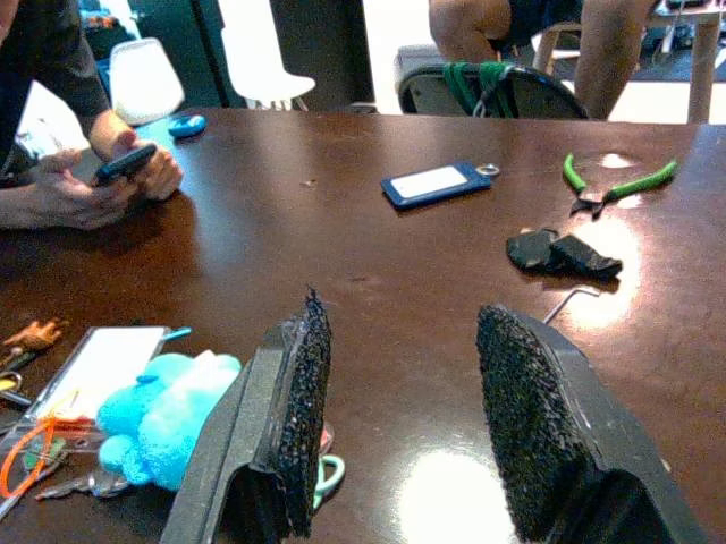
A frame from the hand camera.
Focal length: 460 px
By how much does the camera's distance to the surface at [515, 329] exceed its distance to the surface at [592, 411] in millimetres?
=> 22 mm farther.
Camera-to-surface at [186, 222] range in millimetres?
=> Approximately 497 mm.
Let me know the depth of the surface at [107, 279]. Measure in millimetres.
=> 420 mm, roughly.
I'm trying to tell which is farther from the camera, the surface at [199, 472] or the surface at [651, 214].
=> Probably the surface at [651, 214].
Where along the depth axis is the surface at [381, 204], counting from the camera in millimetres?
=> Its depth is about 454 mm.
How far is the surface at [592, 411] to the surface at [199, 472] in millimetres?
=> I get 62 mm.
